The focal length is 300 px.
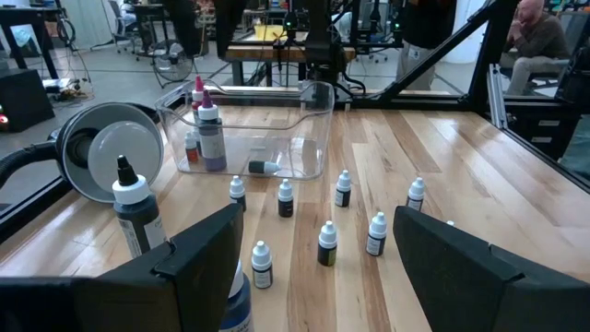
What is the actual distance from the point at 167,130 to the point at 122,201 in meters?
0.21

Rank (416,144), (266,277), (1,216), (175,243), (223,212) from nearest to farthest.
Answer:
(175,243)
(223,212)
(266,277)
(1,216)
(416,144)

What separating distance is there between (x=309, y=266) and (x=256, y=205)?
121 millimetres

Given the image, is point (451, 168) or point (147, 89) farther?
point (147, 89)

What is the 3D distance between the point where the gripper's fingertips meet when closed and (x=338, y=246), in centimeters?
22.4

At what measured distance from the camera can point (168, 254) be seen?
67 mm

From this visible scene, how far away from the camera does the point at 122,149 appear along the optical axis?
37.7cm

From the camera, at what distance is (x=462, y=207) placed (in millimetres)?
385

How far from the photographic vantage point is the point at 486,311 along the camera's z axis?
6.2cm

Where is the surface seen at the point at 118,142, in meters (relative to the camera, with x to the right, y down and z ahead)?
(-0.224, -0.032, 0.371)

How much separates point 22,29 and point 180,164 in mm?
4649

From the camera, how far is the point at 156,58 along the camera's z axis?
487.3 centimetres

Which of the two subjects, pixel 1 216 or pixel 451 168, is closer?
pixel 1 216

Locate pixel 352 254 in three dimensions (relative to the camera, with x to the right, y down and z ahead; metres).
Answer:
(0.057, 0.089, 0.307)

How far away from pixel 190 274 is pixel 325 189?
362mm

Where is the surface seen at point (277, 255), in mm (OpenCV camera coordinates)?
(-20, 91, 309)

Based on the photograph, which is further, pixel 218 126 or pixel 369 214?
pixel 218 126

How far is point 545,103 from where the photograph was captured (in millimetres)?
724

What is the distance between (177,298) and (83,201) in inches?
17.03

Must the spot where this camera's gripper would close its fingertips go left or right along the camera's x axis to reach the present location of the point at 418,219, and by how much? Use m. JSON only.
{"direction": "right", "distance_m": 0.027}

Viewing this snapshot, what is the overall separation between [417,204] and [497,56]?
1.666 feet

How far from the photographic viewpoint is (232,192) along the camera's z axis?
0.36 metres

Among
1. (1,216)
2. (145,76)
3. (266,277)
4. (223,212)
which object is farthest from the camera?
(145,76)

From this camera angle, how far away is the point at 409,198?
1.202ft

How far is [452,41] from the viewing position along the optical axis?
2.154 ft

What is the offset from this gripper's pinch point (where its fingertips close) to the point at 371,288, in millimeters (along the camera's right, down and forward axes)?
(58, 91, 162)

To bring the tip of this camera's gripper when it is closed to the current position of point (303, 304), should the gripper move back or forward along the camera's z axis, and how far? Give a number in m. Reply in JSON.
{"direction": "forward", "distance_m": 0.148}
